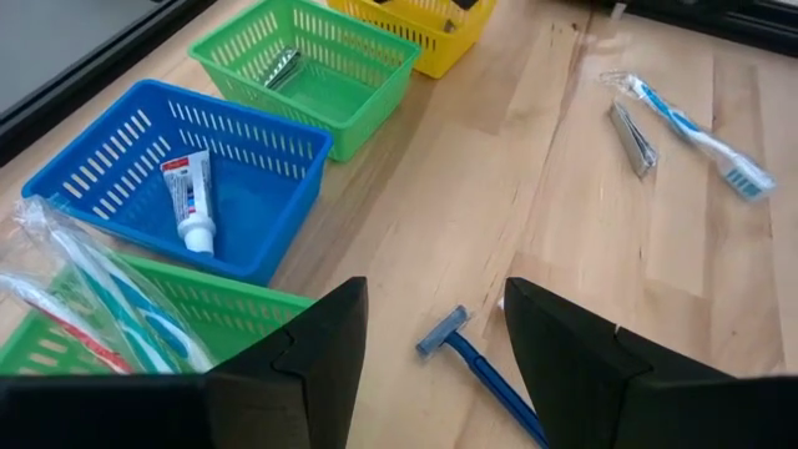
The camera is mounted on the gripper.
[request] From the camera's view, would pushing the tube at 187,205 on its left side make it slide toward the blue razor at 475,366?
[reply] yes
[request] After rotating this photo by 180 degrees, is the tube at 187,205 to the left or right of the blue razor at 475,366?
[reply] right
[request] If a second camera were placed far out along the first camera's view direction, facing back at it, which object would it see as more distant, the blue razor at 475,366 or the packet at 281,69?
[reply] the blue razor
[request] If the gripper slid straight sideways into the packet at 281,69, which side of the packet at 281,69, as the camera sees it, would not take the hit, right or left?
[reply] left
[request] If you push the packet at 281,69 sideways from its left side, as seen from the camera, does it move away from the gripper or toward the gripper?
[reply] toward the gripper
